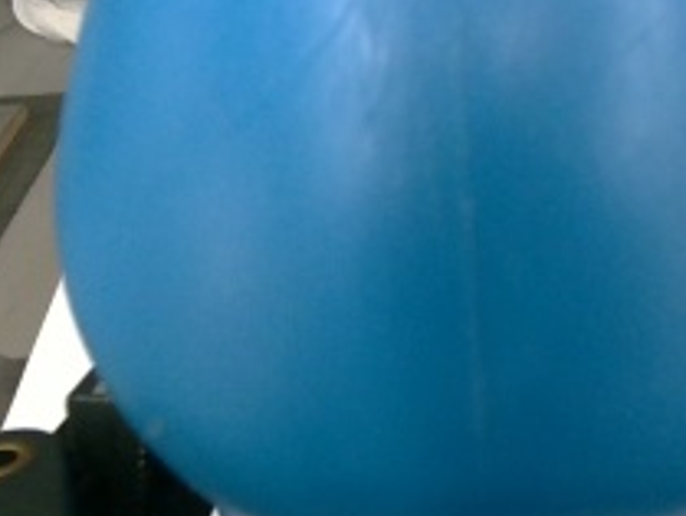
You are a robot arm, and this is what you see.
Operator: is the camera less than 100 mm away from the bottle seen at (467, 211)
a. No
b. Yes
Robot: b. Yes
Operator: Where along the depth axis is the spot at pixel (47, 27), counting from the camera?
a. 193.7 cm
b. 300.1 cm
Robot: a. 193.7 cm
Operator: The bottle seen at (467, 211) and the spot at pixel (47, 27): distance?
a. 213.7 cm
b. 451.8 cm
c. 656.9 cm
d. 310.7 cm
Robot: a. 213.7 cm
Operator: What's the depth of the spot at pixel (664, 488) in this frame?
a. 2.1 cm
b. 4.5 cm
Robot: b. 4.5 cm
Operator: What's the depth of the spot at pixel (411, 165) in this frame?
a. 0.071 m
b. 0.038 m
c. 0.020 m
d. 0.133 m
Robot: b. 0.038 m
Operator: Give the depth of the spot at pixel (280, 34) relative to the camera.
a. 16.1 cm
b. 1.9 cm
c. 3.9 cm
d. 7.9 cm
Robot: c. 3.9 cm
